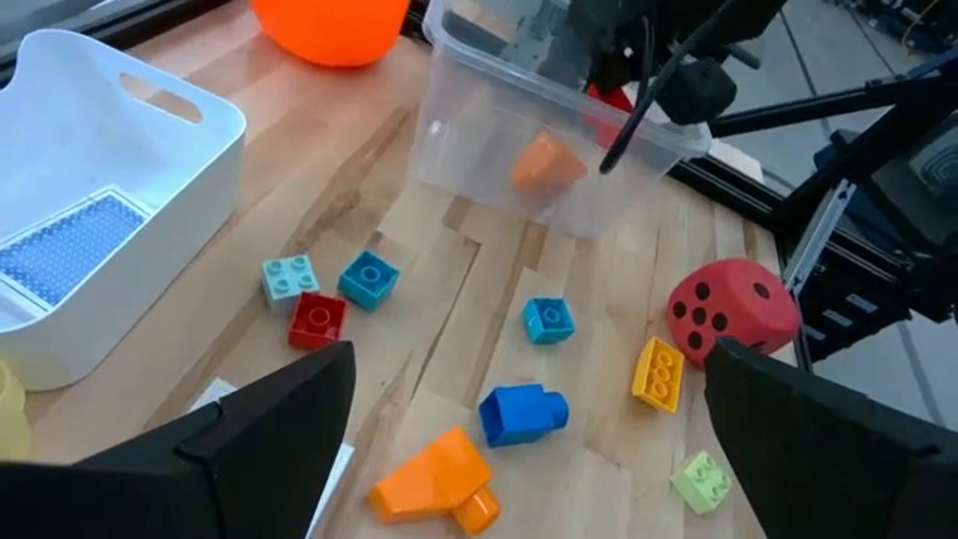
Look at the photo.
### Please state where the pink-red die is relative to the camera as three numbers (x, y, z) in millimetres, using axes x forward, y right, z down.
(411, 214, 23)

